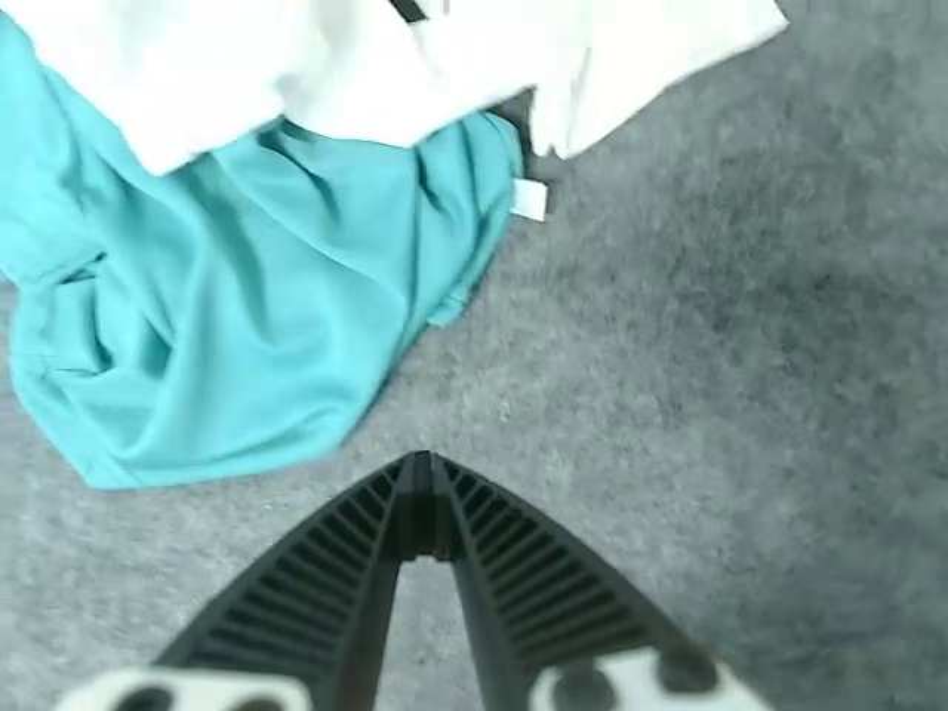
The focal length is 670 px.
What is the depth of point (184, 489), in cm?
27.6
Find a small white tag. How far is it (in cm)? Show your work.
Pixel: (531, 193)
Opposite edges: (528, 218), (531, 182)
Span in pixels = sqrt((531 - 528)^2 + (218 - 182)^2) = 36 px
Real span: about 1.3 cm
Distance = focal length * real span / span in pixels = 670 * 1.3 / 36 = 24.2 cm
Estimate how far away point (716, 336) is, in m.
0.247
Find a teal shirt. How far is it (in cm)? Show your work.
Pixel: (222, 310)
Opposite edges: (181, 481), (252, 134)
Span in pixels = sqrt((252 - 181)^2 + (481 - 134)^2) = 354 px
Real span: about 13.6 cm
Distance = focal length * real span / span in pixels = 670 * 13.6 / 354 = 25.7 cm
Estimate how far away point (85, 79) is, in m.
0.236
